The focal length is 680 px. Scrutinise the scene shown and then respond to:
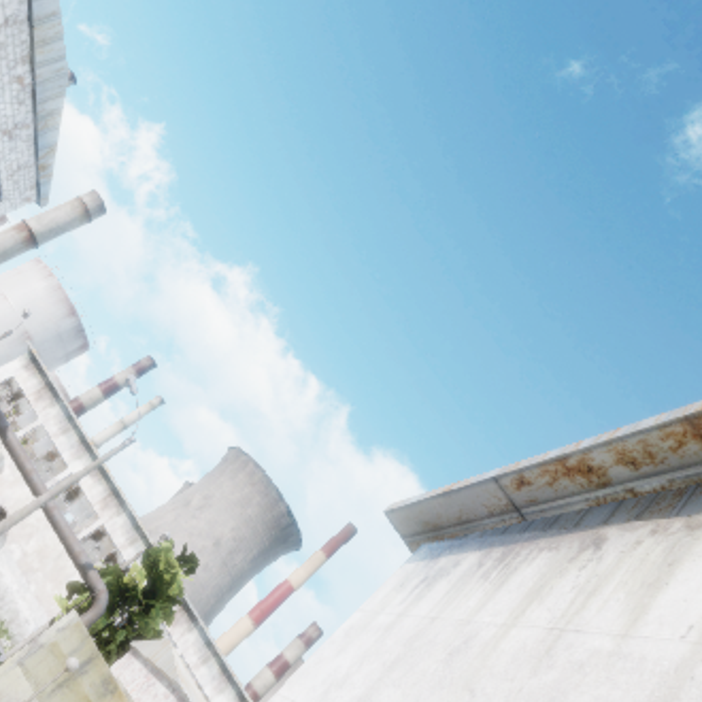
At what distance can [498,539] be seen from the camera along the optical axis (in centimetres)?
856

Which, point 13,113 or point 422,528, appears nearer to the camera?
point 422,528

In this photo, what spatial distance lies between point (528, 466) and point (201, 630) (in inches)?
1845

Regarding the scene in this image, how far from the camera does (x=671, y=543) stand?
19.5 ft

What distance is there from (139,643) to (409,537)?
20031 mm

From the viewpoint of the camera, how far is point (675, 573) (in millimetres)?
5552

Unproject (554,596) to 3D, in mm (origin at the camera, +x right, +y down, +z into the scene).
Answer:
(1724, 2009, 6497)

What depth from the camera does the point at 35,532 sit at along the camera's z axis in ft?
156

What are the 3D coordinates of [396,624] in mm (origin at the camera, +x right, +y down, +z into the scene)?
(474, 2928, 8419)

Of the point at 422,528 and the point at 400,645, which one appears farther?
the point at 422,528

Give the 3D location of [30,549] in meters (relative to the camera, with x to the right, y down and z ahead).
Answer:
(-21.25, 12.46, 47.10)

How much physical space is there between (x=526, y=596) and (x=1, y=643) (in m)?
43.9

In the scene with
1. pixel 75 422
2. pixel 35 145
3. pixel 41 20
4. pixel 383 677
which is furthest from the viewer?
pixel 75 422

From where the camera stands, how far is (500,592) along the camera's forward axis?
7290 millimetres

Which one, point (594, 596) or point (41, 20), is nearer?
point (594, 596)

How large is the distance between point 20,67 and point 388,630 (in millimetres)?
21742

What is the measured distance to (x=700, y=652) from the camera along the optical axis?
467 centimetres

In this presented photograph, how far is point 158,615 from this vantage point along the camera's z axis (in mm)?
33062

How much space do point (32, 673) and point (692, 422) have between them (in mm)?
19505

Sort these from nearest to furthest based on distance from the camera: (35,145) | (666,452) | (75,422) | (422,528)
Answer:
(666,452), (422,528), (35,145), (75,422)

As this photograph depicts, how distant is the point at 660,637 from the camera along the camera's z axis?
505 cm

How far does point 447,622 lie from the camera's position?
24.7ft

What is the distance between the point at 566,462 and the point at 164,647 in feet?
62.0
